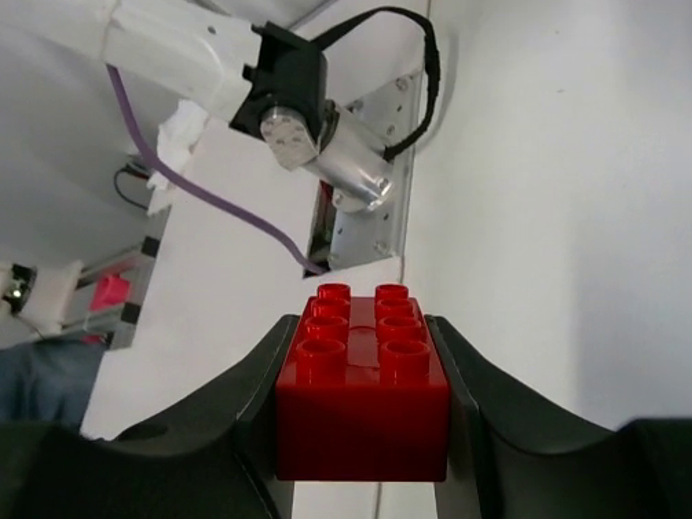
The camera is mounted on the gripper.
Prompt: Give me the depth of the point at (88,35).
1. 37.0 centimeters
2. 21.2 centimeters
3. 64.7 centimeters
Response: 1

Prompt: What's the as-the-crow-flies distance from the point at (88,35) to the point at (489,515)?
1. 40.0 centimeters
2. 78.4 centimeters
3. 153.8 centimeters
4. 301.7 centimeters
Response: 1

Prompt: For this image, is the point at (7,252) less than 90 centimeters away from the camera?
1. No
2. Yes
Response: 1

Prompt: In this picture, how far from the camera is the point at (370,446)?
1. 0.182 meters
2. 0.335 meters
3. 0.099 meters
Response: 3

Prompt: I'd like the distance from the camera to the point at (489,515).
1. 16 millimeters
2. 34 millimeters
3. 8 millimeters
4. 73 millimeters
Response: 4

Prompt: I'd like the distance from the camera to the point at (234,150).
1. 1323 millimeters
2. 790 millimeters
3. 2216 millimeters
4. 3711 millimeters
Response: 2

